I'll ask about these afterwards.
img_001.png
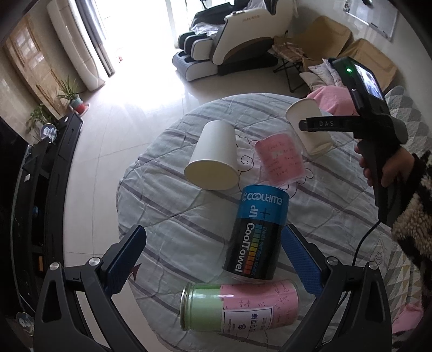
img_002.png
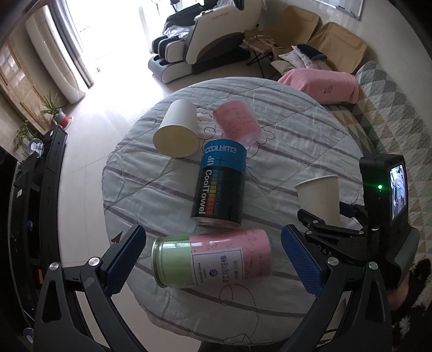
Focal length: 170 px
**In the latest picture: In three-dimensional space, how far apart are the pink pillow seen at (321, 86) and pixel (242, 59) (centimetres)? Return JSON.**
{"value_cm": 136.2}

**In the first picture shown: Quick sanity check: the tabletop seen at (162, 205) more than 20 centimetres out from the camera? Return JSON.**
{"value": true}

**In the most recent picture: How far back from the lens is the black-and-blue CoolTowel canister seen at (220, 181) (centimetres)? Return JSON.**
{"value_cm": 19.5}

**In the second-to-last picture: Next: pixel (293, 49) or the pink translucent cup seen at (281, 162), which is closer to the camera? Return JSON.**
{"value": "pink translucent cup seen at (281, 162)"}

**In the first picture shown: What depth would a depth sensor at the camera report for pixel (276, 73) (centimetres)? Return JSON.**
{"value_cm": 150.1}

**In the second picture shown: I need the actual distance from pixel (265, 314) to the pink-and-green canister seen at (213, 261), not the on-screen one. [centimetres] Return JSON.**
{"value_cm": 13.6}

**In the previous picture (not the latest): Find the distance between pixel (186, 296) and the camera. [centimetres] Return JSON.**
{"value_cm": 14.4}

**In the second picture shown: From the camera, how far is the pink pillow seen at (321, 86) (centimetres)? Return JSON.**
{"value_cm": 65.6}

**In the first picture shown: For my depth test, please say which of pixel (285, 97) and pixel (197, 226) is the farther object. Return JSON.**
{"value": "pixel (285, 97)"}

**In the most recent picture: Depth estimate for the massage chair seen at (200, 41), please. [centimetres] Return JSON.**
{"value_cm": 113.1}

